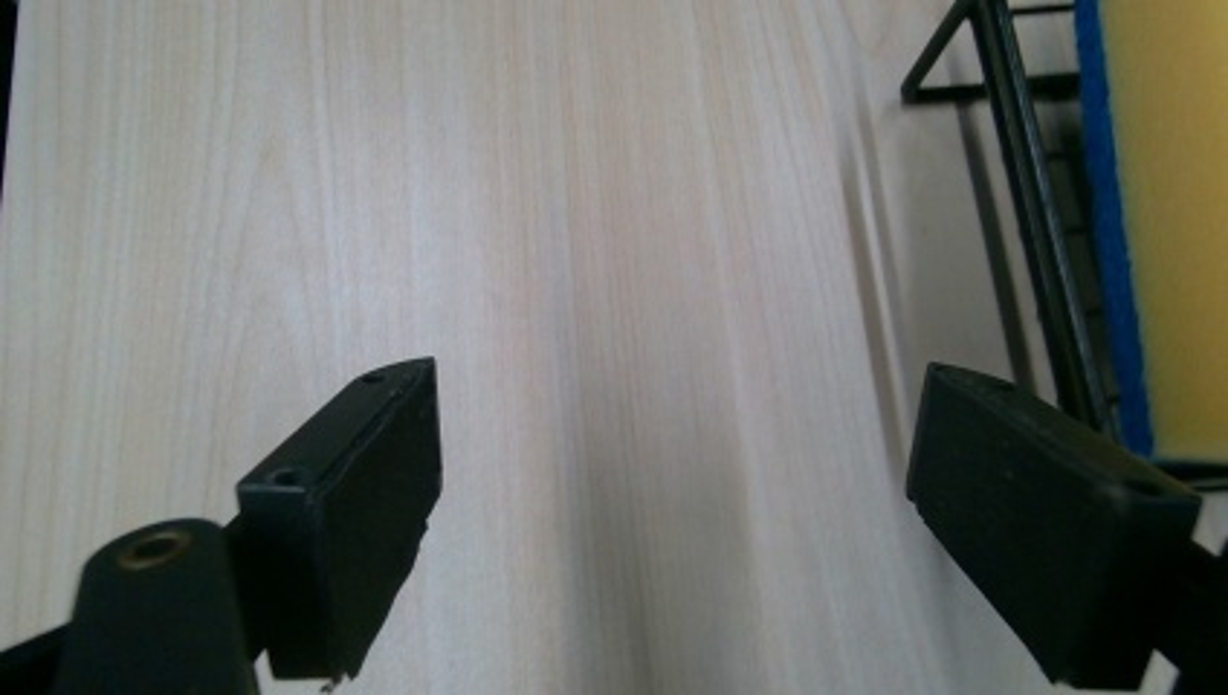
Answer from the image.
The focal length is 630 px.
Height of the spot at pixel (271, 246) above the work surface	0.00 meters
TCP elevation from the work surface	0.04 meters
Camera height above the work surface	0.16 meters
